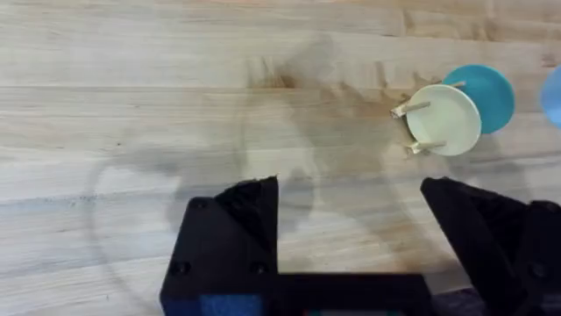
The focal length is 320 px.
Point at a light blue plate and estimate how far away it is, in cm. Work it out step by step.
Location: (487, 88)
Edge pixels: (463, 66), (507, 122)
Apparent size = √((507 - 463)² + (122 - 66)²) = 71 px
True size ≈ 10.6 cm
Distance = focal length · true size / apparent size = 320 · 10.6 / 71 = 47.8 cm
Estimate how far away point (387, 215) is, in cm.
53.1
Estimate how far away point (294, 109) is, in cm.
48.9
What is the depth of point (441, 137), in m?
0.497
